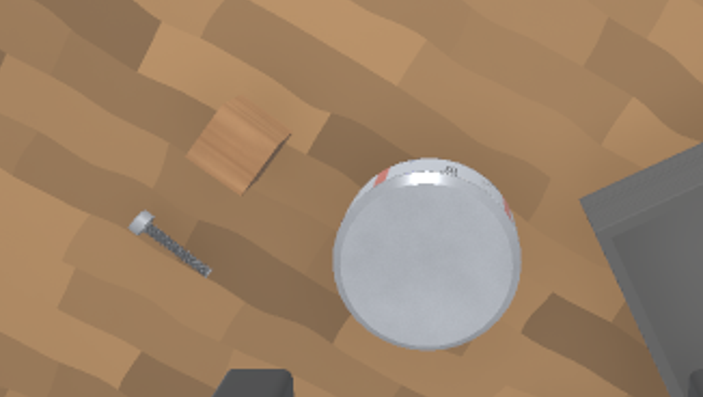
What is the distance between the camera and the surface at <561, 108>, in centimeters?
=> 34.9cm
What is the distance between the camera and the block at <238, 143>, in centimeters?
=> 34.5cm
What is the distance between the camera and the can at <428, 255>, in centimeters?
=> 34.1cm
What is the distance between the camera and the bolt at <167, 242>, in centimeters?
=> 38.7cm
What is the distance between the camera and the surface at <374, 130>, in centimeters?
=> 36.5cm
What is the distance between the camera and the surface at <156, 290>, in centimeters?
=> 40.3cm
